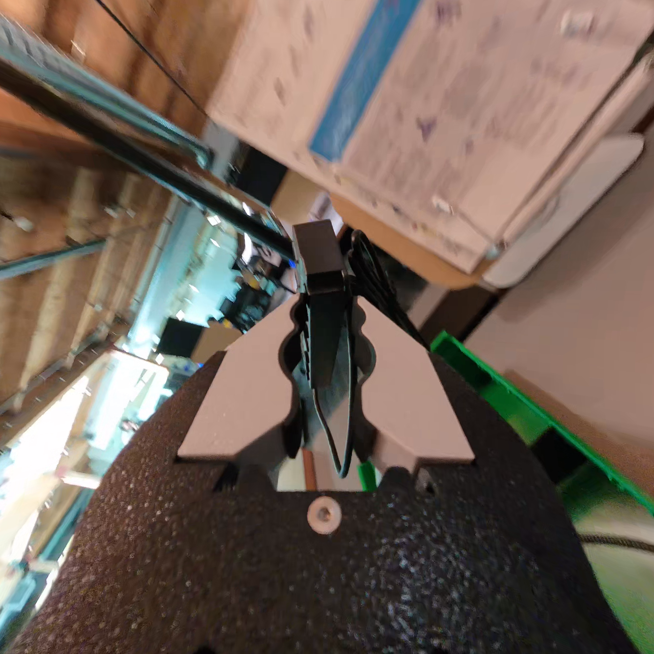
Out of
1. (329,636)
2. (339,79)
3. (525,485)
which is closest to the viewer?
(329,636)

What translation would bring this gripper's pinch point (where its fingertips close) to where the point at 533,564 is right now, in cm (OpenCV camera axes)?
(3.4, 5.3, -10.8)

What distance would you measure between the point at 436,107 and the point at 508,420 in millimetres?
380

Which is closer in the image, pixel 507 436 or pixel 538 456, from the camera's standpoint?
pixel 507 436

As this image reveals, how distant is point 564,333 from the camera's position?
319mm

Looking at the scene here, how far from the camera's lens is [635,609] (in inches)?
7.81

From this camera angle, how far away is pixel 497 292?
0.43 m

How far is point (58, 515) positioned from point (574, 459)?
7.17m

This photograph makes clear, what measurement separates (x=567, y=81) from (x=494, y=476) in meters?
0.42

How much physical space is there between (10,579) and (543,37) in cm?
728.7

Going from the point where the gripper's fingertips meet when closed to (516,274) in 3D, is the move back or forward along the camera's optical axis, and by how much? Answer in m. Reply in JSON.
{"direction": "forward", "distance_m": 0.251}

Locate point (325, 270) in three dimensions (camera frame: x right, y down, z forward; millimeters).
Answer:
(-1, -27, 132)

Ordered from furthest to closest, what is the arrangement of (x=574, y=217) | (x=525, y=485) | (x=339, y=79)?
1. (x=574, y=217)
2. (x=339, y=79)
3. (x=525, y=485)

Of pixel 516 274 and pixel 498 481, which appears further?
pixel 516 274

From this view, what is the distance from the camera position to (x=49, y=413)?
4.95 m

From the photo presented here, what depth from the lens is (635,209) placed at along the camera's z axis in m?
0.31

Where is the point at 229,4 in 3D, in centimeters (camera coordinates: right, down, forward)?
(-167.2, -552.9, 470.0)

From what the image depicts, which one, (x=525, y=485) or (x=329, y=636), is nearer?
(x=329, y=636)

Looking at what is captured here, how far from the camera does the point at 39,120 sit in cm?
217.4

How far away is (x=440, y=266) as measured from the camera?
35.4 centimetres

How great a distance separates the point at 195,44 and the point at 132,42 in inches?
88.89

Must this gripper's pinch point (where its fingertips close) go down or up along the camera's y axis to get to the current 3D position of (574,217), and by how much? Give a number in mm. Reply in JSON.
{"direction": "up", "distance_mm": 131}

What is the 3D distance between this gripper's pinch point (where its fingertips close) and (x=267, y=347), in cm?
6.3

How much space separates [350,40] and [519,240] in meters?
0.36

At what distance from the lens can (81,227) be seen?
14.090 ft

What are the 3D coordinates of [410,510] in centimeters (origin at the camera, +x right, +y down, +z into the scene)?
(1.5, 3.4, 5.1)

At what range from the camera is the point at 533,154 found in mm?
301
